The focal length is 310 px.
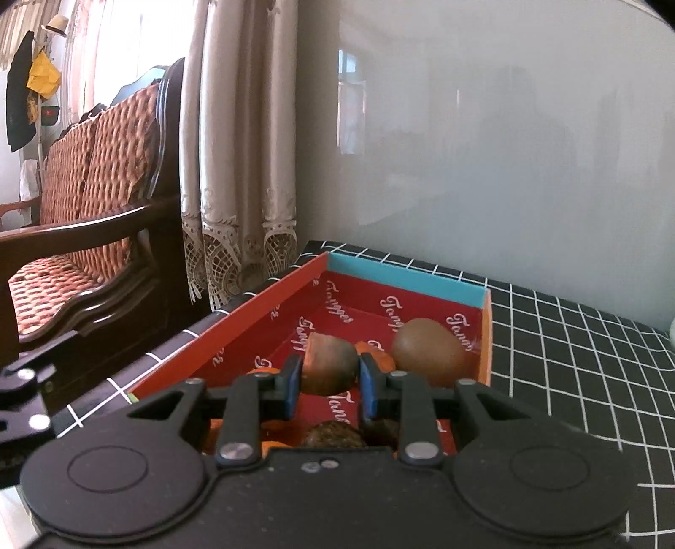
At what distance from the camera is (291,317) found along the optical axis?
28.2 cm

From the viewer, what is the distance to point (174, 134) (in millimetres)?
532

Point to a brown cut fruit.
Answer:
(328, 366)

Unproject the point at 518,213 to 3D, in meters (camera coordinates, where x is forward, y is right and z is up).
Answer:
(0.396, 0.276, 0.108)

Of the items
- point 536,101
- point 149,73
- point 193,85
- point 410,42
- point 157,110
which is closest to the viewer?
point 536,101

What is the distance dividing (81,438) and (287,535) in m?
0.051

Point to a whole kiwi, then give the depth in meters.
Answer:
[429,351], 0.209 meters

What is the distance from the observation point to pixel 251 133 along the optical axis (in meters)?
0.488

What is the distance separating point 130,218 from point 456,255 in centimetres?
56.1

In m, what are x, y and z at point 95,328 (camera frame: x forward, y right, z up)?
(0.484, -0.459, -0.080)

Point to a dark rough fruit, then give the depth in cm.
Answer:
(333, 436), 15.6 cm

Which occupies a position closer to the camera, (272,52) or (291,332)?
(291,332)

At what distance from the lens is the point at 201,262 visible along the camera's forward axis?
0.537 meters

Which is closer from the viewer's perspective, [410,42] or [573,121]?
[573,121]

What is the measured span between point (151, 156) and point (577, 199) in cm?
77.3

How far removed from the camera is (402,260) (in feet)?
1.540

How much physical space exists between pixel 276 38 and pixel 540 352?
58.4 centimetres

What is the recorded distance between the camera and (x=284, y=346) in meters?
0.268

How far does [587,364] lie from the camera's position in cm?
24.5

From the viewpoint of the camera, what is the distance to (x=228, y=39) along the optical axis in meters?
0.370
